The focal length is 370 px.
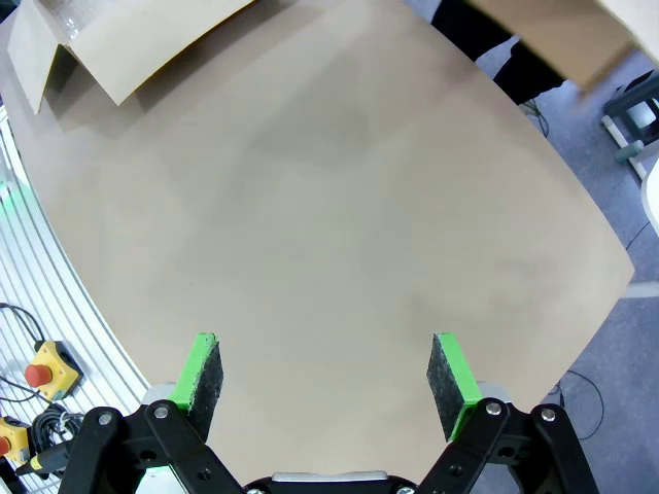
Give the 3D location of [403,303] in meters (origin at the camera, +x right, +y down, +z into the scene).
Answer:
(0.083, 0.055, 0.415)

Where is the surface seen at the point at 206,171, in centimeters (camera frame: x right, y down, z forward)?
(-14.9, -9.9, 42.5)

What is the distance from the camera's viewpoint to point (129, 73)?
0.40m

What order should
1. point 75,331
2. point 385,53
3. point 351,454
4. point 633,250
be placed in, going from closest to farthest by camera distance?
point 351,454 → point 385,53 → point 75,331 → point 633,250

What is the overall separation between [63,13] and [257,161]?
0.55 m

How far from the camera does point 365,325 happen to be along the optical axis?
411 millimetres

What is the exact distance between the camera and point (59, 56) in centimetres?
45.5

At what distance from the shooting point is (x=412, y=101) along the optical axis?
17.48 inches

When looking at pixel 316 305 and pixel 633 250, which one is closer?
pixel 316 305

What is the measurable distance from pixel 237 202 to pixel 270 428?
0.878 feet

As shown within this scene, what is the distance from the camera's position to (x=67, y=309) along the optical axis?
55.1cm

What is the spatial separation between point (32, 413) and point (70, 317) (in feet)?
0.79

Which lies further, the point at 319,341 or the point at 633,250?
the point at 633,250

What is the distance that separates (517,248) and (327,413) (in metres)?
0.30

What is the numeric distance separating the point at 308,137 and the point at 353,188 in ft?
0.28

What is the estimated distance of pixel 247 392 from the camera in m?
0.40

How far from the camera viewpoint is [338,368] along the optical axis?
15.98 inches

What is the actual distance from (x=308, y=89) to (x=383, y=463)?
1.537 ft

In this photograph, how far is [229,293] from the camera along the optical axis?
16.25 inches

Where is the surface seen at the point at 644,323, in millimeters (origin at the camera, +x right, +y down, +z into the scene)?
(1420, 315, 1235)

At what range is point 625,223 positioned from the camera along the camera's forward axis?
129.2cm

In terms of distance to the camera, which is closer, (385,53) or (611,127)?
(385,53)

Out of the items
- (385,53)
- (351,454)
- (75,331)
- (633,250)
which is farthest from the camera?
(633,250)
